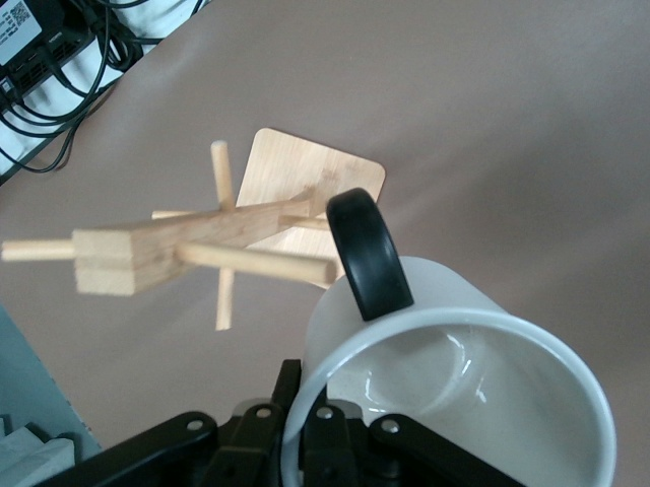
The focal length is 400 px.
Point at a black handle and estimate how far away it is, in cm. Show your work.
Position in the image: (362, 237)
Endpoints: (345, 192), (389, 312)
Span in pixels = sqrt((389 - 345)^2 + (312 - 192)^2) = 128 px
Physical span: about 3.7 cm
Depth = focal length * physical span / span in pixels = 400 * 3.7 / 128 = 11.6 cm
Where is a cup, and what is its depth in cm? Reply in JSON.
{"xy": [407, 340], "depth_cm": 19.2}
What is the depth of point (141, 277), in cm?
15.2
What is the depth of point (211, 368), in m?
0.537
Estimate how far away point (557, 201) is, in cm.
43.3
